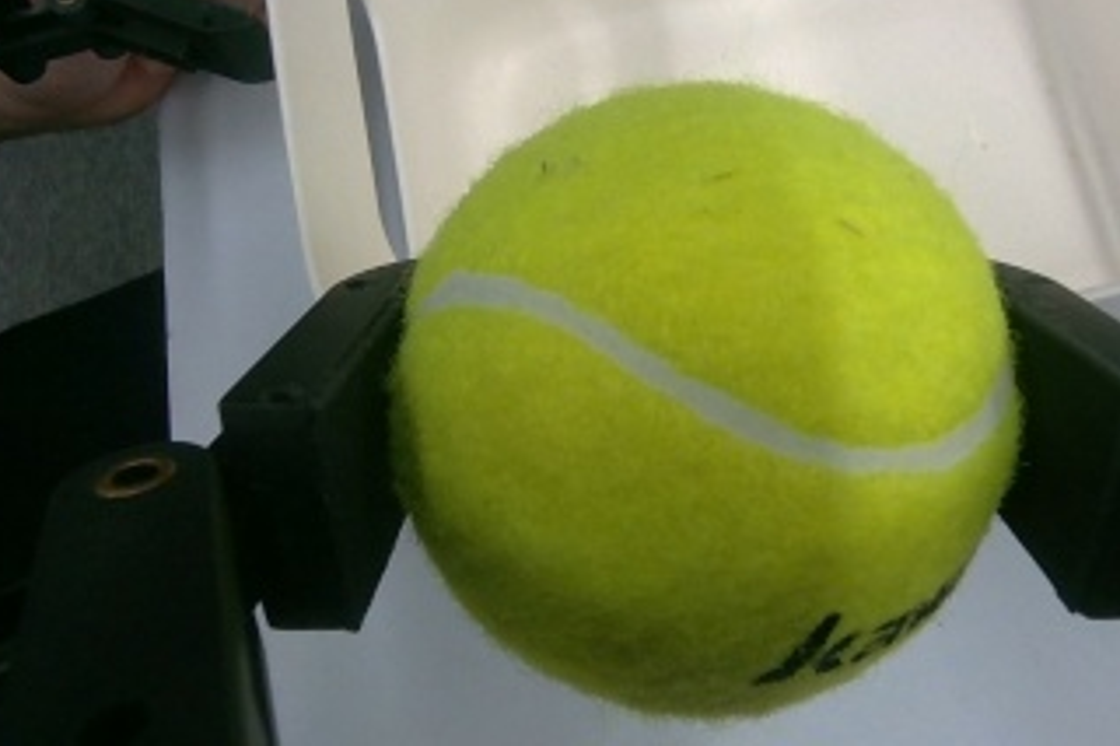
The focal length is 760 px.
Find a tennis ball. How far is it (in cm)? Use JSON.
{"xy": [708, 418], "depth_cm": 6.7}
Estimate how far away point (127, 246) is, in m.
1.067
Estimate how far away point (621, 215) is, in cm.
7.2
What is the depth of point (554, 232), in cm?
7.3
